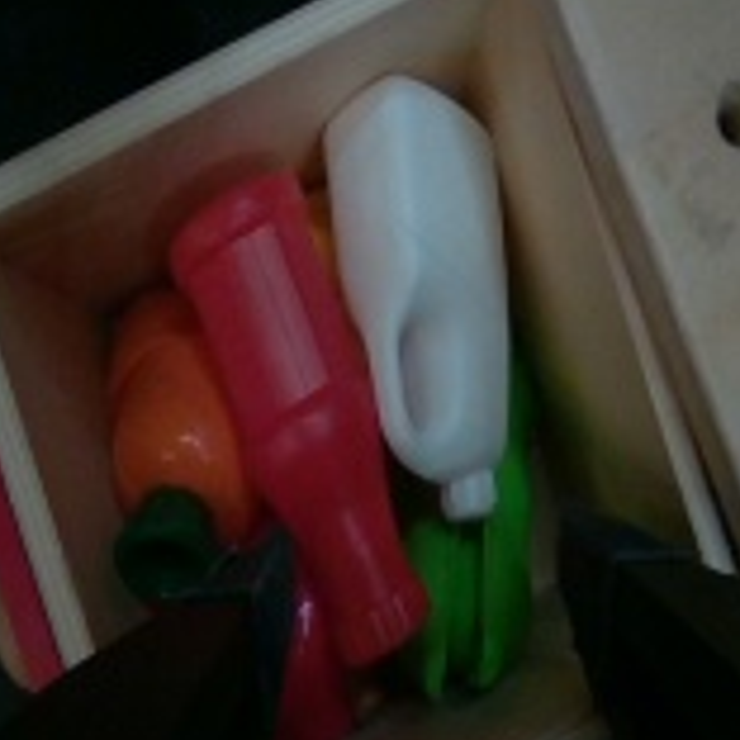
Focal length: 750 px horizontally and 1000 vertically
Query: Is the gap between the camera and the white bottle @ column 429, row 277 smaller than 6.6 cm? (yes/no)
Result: No.
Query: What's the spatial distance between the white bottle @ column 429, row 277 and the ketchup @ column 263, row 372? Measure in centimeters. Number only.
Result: 3.6
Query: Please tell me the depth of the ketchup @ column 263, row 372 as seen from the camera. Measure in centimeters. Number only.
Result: 14.5
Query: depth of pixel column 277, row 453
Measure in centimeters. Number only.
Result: 14.6
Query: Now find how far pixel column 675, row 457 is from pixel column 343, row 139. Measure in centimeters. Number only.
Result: 8.1
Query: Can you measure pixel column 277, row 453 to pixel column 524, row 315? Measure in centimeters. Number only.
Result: 7.1
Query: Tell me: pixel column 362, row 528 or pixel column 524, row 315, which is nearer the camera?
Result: pixel column 362, row 528
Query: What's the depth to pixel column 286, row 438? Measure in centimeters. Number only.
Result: 14.5
